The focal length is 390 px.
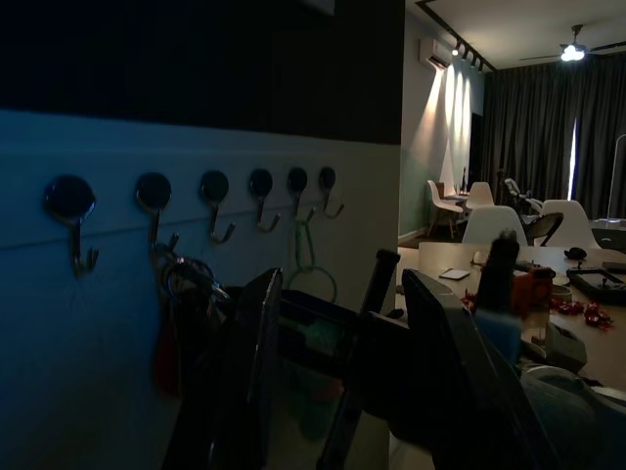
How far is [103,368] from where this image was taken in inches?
7.83

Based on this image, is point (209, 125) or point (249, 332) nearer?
point (249, 332)

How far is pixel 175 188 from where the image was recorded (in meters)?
0.23

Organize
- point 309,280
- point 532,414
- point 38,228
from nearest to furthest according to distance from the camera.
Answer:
1. point 532,414
2. point 38,228
3. point 309,280

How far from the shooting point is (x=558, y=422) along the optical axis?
18.9 centimetres

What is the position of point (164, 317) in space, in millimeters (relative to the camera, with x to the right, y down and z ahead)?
(-86, 48, 226)

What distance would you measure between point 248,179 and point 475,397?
9.12 inches

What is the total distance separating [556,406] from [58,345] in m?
0.25

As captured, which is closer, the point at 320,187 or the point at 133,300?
the point at 133,300

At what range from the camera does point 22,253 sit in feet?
0.55

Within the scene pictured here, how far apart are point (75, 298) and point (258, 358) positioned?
15.2 centimetres

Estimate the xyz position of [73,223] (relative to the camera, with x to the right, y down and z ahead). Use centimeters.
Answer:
(-11.2, -0.6, 18.1)

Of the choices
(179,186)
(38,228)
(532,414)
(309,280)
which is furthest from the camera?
(309,280)

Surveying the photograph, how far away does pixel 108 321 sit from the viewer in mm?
199

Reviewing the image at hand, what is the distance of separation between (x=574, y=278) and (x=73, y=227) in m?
1.23

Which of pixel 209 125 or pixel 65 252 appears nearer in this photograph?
pixel 65 252

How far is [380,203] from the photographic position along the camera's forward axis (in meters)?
0.45

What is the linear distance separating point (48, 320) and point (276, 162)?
0.18m

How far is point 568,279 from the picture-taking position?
109.3 centimetres

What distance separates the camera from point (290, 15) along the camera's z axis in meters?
0.31

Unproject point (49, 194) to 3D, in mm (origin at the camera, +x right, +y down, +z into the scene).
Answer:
(-118, -19, 172)

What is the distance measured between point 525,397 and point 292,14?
0.32m

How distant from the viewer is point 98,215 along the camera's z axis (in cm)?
19.1
